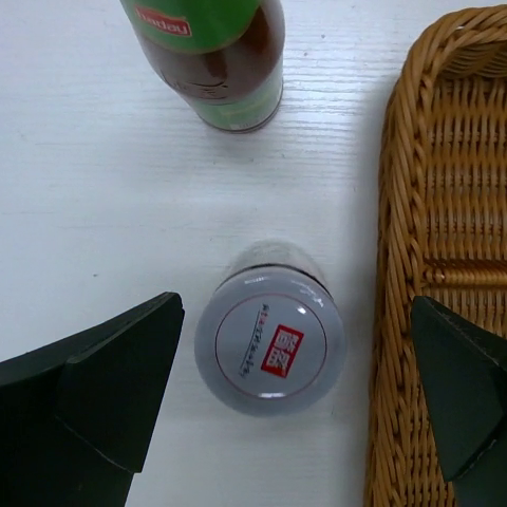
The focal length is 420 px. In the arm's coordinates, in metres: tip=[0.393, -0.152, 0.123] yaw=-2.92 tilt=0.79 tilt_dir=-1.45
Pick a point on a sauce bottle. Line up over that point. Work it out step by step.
Sauce bottle: pixel (214, 50)
Going straight down, the gripper lands at: (292, 297)
Error right in the picture ~ -0.024 m
Error up in the picture ~ 0.078 m
Picture right, in the arm's axes = (cos(yaw), sin(yaw)) = (cos(-2.92), sin(-2.92)) = (-0.976, -0.220)
Picture up, in the arm's axes = (-sin(yaw), cos(yaw)) = (0.220, -0.976)
Move = error right * picture right + error up * picture up = -0.024 * (-0.976, -0.220) + 0.078 * (0.220, -0.976) = (0.041, -0.071) m
Goal = tip + move = (0.393, -0.152) + (0.041, -0.071) = (0.434, -0.223) m
Distance to move = sqrt(0.041**2 + (-0.071)**2) = 0.082 m
Lined up to begin with (within 0.02 m)? 0.082 >= 0.02, so no
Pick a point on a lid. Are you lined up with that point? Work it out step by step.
Lid: pixel (270, 335)
Going straight down, the gripper lands at: (292, 297)
Error right in the picture ~ -0.009 m
Error up in the picture ~ -0.015 m
Picture right, in the arm's axes = (cos(yaw), sin(yaw)) = (cos(-2.92), sin(-2.92)) = (-0.976, -0.220)
Picture up, in the arm's axes = (-sin(yaw), cos(yaw)) = (0.220, -0.976)
Move = error right * picture right + error up * picture up = -0.009 * (-0.976, -0.220) + (-0.015) * (0.220, -0.976) = (0.005, 0.017) m
Goal = tip + move = (0.393, -0.152) + (0.005, 0.017) = (0.398, -0.135) m
Distance to move = sqrt(0.005**2 + 0.017**2) = 0.018 m
Lined up (within 0.02 m)? 0.018 < 0.02, so yes
